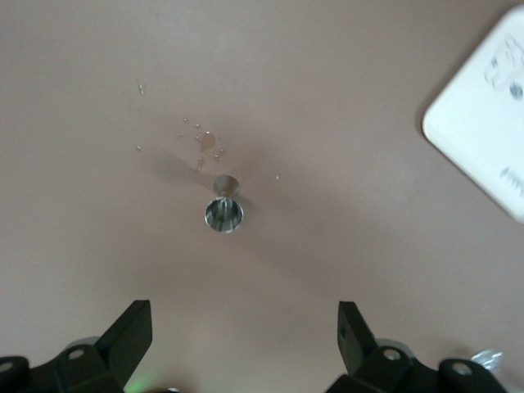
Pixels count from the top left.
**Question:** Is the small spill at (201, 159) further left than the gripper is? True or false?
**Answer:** True.

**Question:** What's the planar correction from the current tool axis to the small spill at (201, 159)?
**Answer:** Left by 88 mm, up by 96 mm.

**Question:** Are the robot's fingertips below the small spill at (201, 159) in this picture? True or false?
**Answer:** True.

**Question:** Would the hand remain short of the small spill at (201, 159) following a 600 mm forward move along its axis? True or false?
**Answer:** False.

